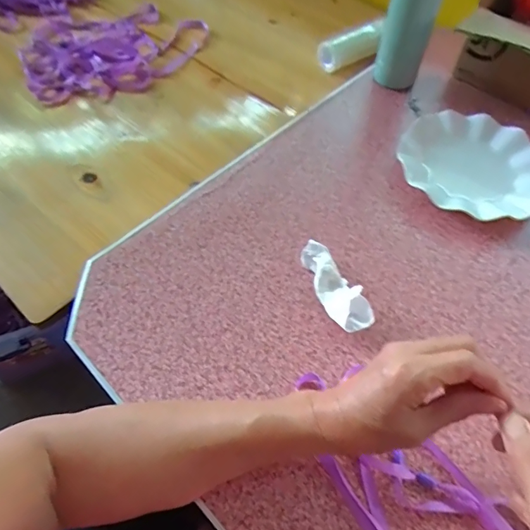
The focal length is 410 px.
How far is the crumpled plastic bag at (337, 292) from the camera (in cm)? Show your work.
Edge pixels: (309, 239), (364, 329)
Physical size ≈ 11.3 cm
Size in pixels = √((364 - 309)² + (329 - 239)²) = 105 px
Distance from the camera = focal length × physical size / size in pixels = 410 × 11.3 / 105 = 44.1 cm
